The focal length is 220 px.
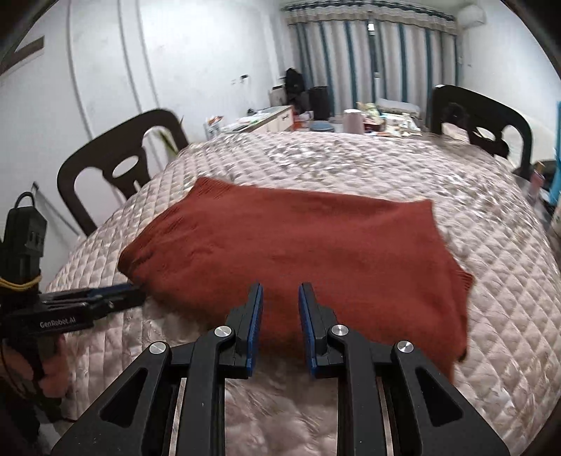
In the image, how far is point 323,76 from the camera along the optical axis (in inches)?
123.36

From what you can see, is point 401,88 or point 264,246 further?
point 401,88

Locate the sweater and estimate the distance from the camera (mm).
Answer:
(298, 246), 181 mm

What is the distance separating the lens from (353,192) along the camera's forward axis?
286mm

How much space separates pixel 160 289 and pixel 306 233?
144 millimetres

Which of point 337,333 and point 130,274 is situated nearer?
point 337,333

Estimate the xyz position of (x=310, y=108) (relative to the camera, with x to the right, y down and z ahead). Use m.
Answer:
(0.535, -2.196, 3.239)

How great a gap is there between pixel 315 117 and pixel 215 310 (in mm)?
3897

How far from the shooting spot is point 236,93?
6.844 feet

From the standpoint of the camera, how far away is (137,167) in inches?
18.25

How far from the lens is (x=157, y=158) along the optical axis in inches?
56.81

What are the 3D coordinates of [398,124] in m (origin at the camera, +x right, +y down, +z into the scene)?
(1.003, -0.937, 1.442)

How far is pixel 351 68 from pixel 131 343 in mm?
4302

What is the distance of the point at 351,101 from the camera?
10.751 feet

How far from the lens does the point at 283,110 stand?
8.118 ft

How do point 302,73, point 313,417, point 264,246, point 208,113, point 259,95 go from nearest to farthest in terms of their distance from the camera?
point 313,417
point 264,246
point 208,113
point 259,95
point 302,73

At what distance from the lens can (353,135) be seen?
1.557ft

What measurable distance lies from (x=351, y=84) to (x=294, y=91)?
3.575ft
